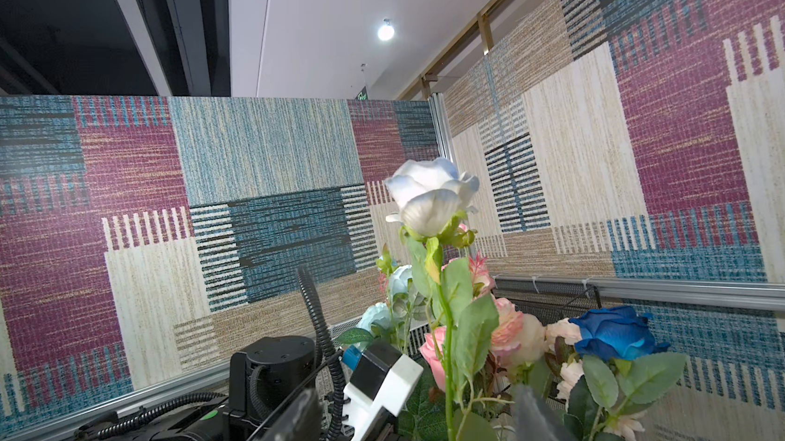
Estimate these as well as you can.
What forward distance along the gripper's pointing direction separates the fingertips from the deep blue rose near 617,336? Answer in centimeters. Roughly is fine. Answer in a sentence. Along where the gripper points, the separation between its tips and the deep blue rose near 617,336 is 14 cm.
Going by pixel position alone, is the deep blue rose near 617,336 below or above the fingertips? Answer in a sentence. In the picture, the deep blue rose near 617,336 is above the fingertips.
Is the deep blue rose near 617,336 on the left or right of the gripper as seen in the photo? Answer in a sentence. Relative to the end effector, the deep blue rose near 617,336 falls on the right.
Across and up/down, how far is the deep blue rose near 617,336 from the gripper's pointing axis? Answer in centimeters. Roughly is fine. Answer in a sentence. In the gripper's own frame, pointing the fingers straight at the deep blue rose near 617,336 calls for a shift of 17 cm right and 11 cm down.
